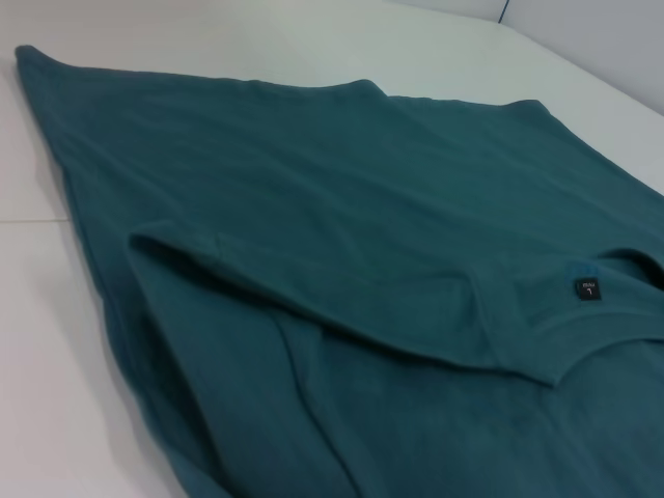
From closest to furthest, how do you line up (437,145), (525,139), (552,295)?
(552,295)
(437,145)
(525,139)

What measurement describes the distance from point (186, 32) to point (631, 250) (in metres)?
0.435

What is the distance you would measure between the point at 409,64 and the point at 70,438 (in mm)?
620

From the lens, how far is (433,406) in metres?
0.276

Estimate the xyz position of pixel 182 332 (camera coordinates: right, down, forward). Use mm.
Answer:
(-61, 34, 270)

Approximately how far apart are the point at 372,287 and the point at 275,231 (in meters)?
0.065

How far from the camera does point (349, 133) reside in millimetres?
503

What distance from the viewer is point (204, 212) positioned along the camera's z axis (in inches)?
13.94

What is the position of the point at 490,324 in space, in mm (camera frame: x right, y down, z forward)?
(89, 38, 343)

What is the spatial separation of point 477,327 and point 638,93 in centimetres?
76.5

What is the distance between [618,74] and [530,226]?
64.2cm

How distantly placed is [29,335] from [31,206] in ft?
0.304

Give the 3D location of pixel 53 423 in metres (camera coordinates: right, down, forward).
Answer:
(-0.095, 0.060, 0.223)

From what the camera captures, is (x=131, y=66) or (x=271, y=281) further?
(x=131, y=66)

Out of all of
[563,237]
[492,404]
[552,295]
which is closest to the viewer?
[492,404]

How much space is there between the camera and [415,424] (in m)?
0.263

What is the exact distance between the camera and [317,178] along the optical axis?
42.7 centimetres

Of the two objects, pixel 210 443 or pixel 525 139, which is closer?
pixel 210 443

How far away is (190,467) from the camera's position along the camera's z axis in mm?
219

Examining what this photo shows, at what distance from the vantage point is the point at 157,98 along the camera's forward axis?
45.7 cm

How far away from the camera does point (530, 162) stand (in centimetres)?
56.4

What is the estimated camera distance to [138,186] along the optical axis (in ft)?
1.164

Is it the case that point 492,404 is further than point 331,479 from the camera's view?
Yes
